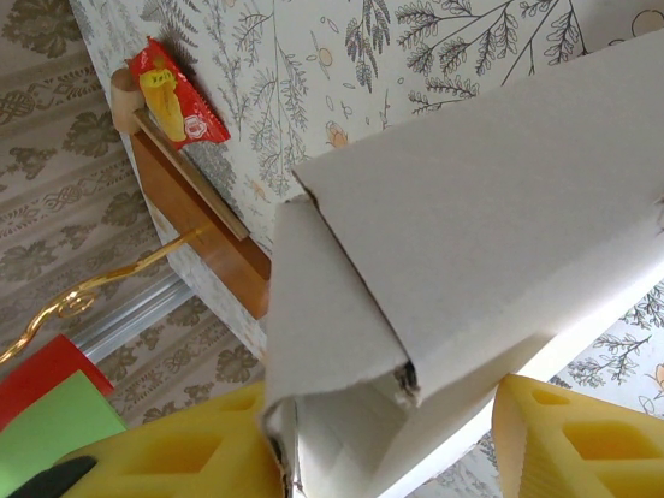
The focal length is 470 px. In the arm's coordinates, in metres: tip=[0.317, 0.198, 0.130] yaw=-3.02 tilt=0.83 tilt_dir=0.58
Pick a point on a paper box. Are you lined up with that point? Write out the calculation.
Paper box: at (461, 248)
Where the gripper would land if lowered vertically: (637, 149)
Error right in the image ≈ 0.003 m
Error up in the image ≈ 0.037 m (measured in the arm's xy plane; from this camera angle, the point appears below the landing spot)
Image right, in the arm's axes = (cos(yaw), sin(yaw)) = (cos(-3.02), sin(-3.02)) = (-0.993, -0.121)
Image up, in the arm's axes = (-sin(yaw), cos(yaw)) = (0.121, -0.993)
Move = error right · image right + error up · image up = 0.003 · (-0.993, -0.121) + 0.037 · (0.121, -0.993) = (0.001, -0.037) m
Target = tip + move = (0.317, 0.198) + (0.001, -0.037) = (0.318, 0.161) m
Distance to move = √(0.001² + (-0.037)²) = 0.037 m
Lined up (within 0.02 m)? 0.037 ≥ 0.02, so no
